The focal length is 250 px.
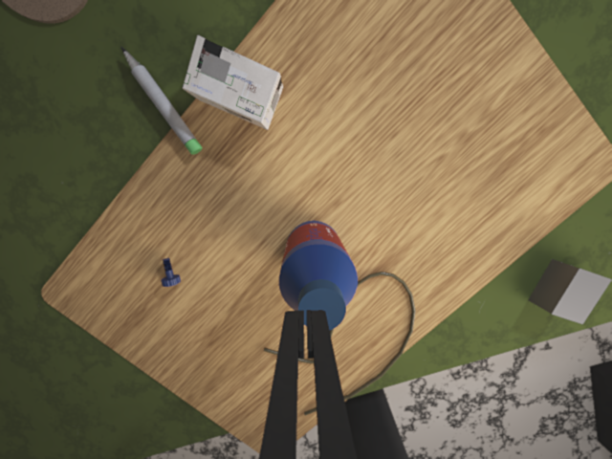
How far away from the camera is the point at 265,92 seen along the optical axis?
21.7 cm

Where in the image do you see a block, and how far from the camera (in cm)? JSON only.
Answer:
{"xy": [568, 291], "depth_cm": 27.5}

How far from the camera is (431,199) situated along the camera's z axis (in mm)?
278

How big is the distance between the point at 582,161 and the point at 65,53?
0.539 m

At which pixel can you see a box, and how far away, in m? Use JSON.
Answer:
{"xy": [232, 82], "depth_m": 0.215}

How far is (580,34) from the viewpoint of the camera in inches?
9.71

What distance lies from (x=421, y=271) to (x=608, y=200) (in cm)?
22.1

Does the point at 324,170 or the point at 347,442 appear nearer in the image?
the point at 347,442

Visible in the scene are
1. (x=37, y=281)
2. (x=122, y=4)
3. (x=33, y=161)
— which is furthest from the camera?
(x=37, y=281)

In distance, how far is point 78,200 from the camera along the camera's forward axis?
277 mm

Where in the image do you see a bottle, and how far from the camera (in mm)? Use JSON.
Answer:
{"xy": [317, 272], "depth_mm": 174}

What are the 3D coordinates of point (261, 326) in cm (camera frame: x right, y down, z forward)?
(-5.5, 11.9, 31.1)

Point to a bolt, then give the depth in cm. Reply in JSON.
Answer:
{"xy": [169, 274], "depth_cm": 28.1}

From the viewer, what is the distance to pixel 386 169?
0.271m

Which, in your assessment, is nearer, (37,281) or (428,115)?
(428,115)

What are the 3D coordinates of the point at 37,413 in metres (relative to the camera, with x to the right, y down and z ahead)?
(-0.360, 0.247, 0.340)

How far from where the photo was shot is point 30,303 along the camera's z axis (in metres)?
0.303

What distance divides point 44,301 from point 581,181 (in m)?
0.631

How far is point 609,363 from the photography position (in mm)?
1224

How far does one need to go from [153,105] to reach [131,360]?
0.999ft

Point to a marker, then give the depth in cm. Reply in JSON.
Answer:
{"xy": [163, 104], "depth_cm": 24.2}

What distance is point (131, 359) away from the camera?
1.047 feet
